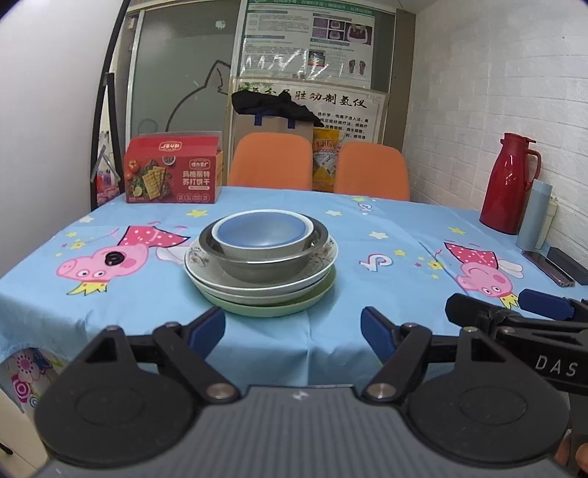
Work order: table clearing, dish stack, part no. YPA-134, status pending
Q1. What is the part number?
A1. YPA-134

Q2. Distance of the bowls at (263, 235) from the lens (mm)?
A2. That's 355 millimeters.

Q3. Estimate how far from the lens the surface at (121, 215) is. Report lengths in mm.
A3. Its depth is about 483 millimeters.

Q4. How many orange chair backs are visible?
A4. Two chair backs

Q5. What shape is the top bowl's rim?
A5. Round

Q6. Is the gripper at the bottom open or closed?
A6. The gripper is open.

